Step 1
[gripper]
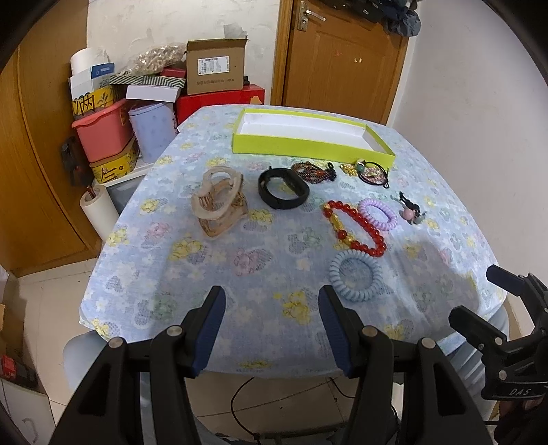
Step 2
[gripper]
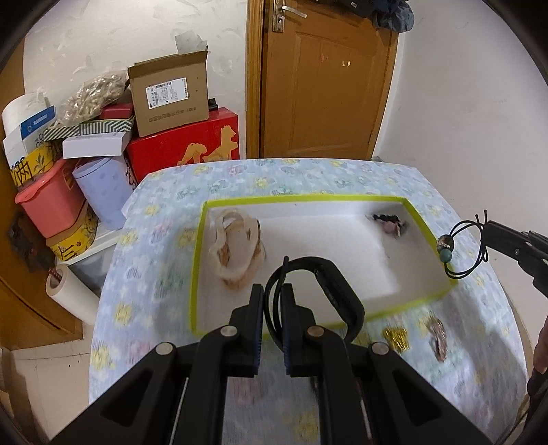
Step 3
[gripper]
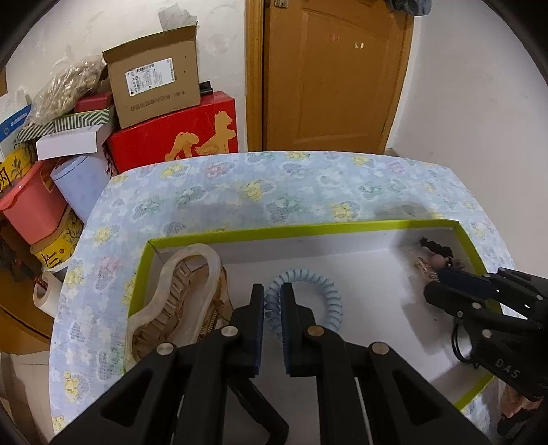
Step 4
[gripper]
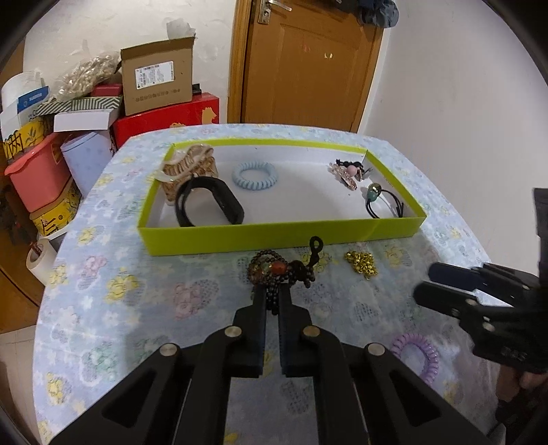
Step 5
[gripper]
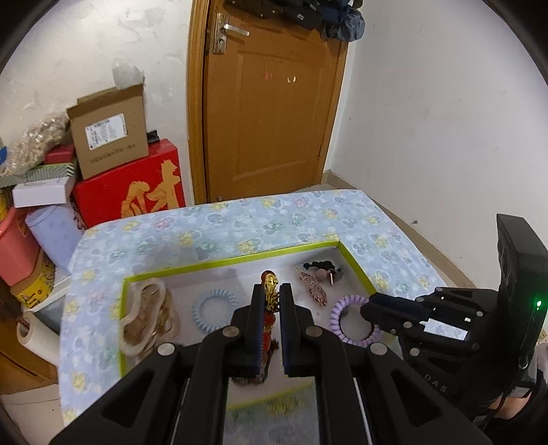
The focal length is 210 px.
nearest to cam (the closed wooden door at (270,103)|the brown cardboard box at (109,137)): The brown cardboard box
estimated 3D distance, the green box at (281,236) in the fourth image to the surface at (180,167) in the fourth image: 11.9cm
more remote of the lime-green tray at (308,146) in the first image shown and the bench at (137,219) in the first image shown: The lime-green tray
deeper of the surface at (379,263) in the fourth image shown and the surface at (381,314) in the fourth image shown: The surface at (379,263) in the fourth image shown
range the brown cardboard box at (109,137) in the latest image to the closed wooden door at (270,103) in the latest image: 69.8cm
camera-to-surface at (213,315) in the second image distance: 17.5cm
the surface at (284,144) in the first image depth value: 29.7cm
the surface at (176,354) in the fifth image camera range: 6.4cm
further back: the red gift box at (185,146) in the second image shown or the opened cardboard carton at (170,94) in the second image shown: The red gift box
